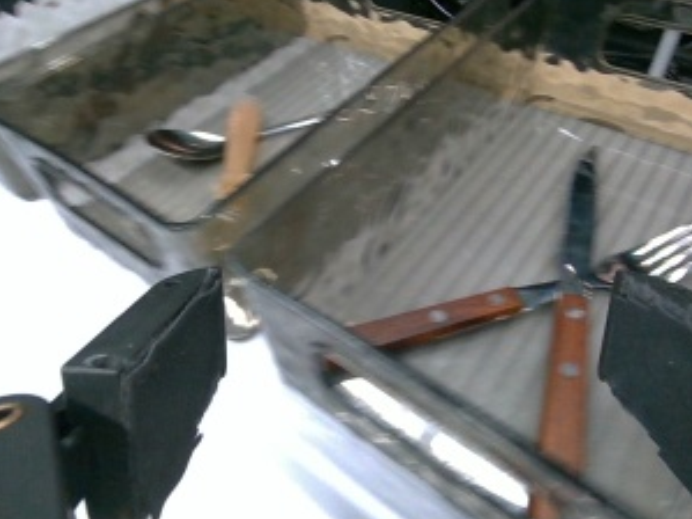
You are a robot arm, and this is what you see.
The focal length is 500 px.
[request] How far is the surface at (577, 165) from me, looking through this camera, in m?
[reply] About 0.279 m.
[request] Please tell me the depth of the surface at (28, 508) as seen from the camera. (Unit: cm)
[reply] About 4.7 cm.
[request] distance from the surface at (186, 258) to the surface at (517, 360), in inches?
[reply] About 5.4 in.
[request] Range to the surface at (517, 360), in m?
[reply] About 0.208 m.
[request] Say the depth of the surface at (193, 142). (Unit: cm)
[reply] About 30.7 cm.
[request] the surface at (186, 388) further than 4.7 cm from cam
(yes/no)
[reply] Yes.
